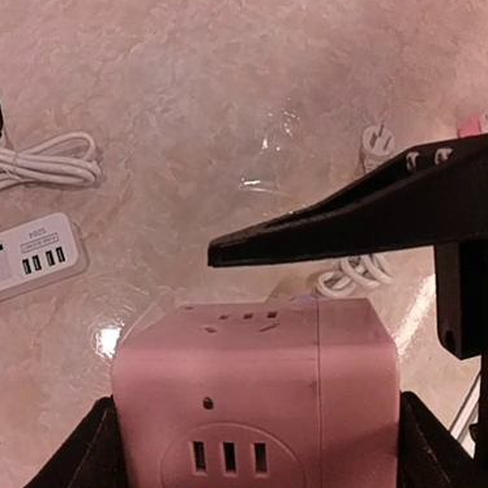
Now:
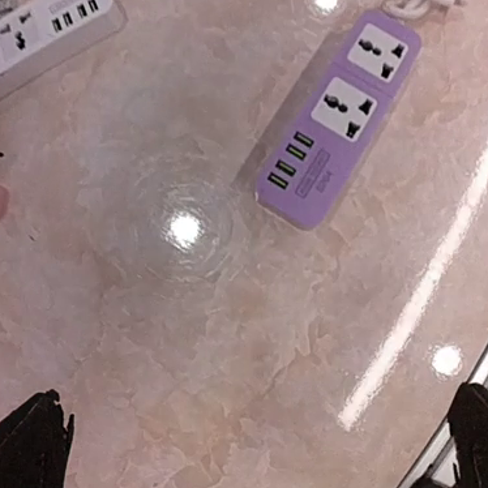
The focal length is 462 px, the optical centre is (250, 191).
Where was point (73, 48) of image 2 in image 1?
[40, 283]
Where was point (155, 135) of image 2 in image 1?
[109, 377]
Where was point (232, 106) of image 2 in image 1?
hidden
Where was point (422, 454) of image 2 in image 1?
out of view
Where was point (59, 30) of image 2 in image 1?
[28, 273]
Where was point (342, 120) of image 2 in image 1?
hidden
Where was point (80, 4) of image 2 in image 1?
[48, 250]
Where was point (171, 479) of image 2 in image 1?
out of view
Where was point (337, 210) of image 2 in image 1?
hidden
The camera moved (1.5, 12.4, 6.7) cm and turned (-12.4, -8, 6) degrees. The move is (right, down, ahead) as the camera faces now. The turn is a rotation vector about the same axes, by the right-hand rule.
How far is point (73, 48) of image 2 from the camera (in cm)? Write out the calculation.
In image 1: (40, 283)
Lens distortion: too large to triangulate
Depth ≈ 32.9 cm
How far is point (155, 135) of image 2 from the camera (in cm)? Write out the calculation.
In image 1: (109, 377)
Lens distortion: too large to triangulate
Depth ≈ 32.5 cm
